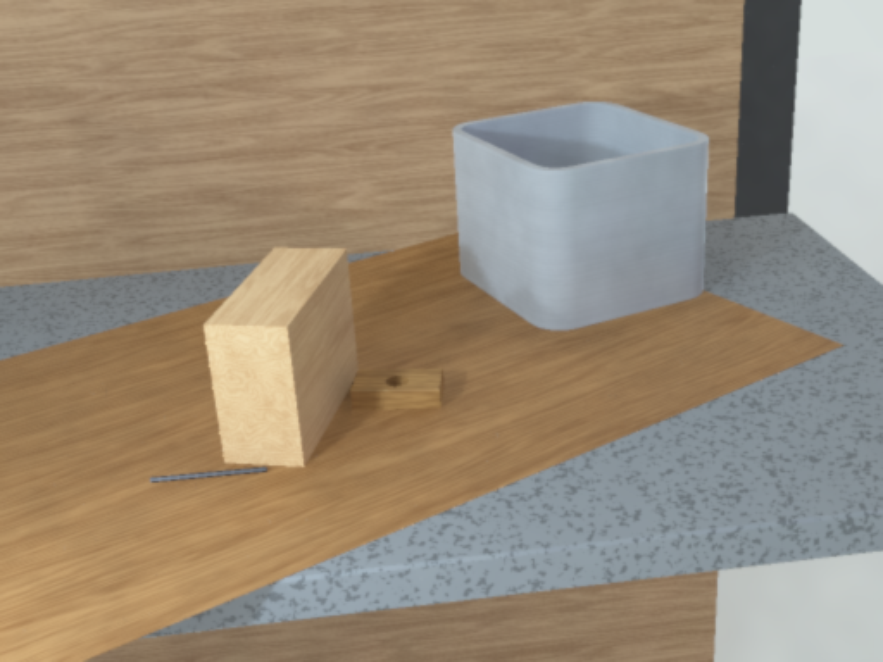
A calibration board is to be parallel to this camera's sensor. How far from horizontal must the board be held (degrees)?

66°

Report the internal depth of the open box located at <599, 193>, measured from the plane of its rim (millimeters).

125 mm

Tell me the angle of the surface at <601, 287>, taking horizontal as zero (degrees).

90°

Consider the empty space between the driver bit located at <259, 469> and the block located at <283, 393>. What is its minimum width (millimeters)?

6 mm

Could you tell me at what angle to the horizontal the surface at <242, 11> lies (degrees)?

90°

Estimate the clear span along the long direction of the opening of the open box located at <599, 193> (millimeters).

165 mm

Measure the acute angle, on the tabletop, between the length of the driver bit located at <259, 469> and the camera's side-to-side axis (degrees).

5°

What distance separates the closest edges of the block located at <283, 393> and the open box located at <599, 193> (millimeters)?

155 mm

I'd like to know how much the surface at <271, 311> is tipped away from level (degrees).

0°

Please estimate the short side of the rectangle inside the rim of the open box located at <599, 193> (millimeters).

148 mm

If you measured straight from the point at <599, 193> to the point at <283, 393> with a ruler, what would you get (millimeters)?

310 mm

